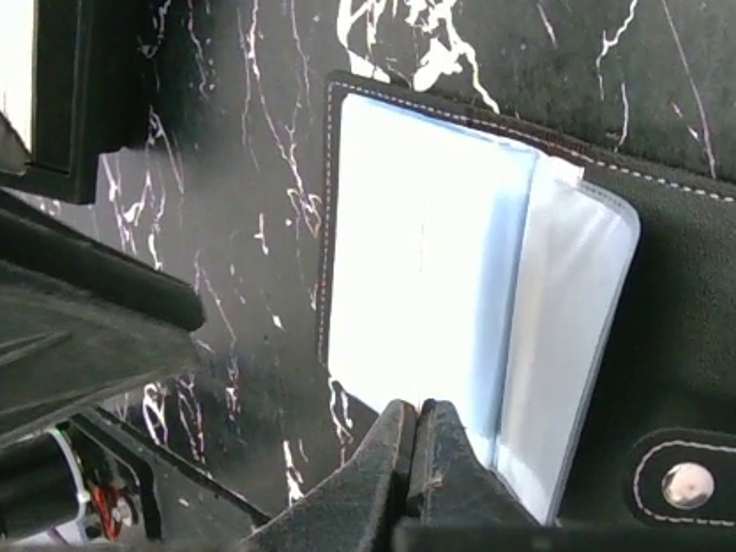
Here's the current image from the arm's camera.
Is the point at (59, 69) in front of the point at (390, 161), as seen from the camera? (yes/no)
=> No.
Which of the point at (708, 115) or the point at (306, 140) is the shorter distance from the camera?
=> That would be the point at (708, 115).
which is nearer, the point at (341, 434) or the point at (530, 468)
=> The point at (530, 468).
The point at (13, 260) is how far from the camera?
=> The point at (13, 260) sits about 227 millimetres away.
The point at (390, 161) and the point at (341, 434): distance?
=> Close to 116 millimetres.
